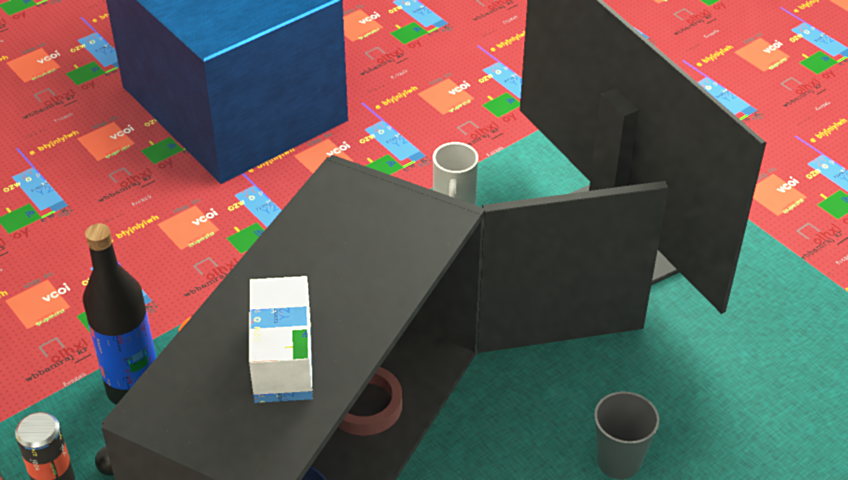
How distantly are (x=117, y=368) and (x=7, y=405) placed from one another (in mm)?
1044

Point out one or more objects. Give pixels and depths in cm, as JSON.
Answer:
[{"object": "cup", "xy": [624, 425], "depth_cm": 180.6}, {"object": "box", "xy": [280, 340], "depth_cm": 149.6}]

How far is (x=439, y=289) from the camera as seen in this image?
1.874 m

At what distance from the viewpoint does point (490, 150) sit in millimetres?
3294

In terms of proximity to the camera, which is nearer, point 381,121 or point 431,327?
point 431,327

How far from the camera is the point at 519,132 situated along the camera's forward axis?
3.341 meters

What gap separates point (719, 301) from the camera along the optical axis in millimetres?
1885

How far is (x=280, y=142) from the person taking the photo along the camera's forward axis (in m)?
3.249

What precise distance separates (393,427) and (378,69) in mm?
1813

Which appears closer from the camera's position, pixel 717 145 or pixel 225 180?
pixel 717 145

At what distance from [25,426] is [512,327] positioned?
662mm

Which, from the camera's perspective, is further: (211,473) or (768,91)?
(768,91)

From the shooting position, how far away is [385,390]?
1879mm

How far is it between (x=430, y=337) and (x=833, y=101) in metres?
1.860

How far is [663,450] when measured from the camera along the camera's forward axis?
5.987 feet

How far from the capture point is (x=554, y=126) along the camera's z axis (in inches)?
83.29

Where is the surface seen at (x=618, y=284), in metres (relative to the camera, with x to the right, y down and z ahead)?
(0.268, 0.061, 1.891)

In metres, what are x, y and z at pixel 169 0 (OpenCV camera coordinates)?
(-0.573, -0.540, 3.093)
